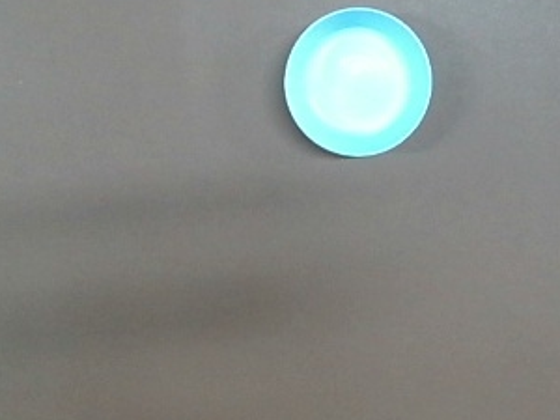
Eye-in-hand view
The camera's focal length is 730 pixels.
[request] Let's figure out how wide the blue bowl is. [cm] Roughly is fine.
[reply] About 12 cm across.
[request] What's the z-distance of the blue bowl from the camera (cm)? Roughly is fine.
[reply] 63 cm, roughly.
